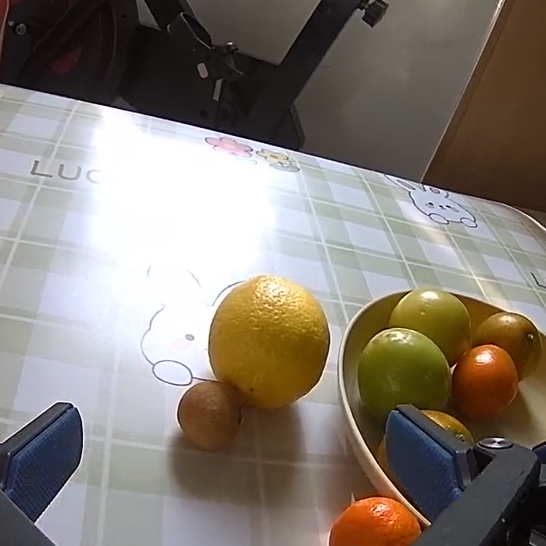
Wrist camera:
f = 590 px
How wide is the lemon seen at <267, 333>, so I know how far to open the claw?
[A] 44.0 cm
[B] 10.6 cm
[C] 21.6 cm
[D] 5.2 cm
D

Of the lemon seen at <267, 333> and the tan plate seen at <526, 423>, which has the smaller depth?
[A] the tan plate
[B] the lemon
B

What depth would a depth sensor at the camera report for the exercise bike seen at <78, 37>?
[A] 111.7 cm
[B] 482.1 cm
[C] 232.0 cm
A

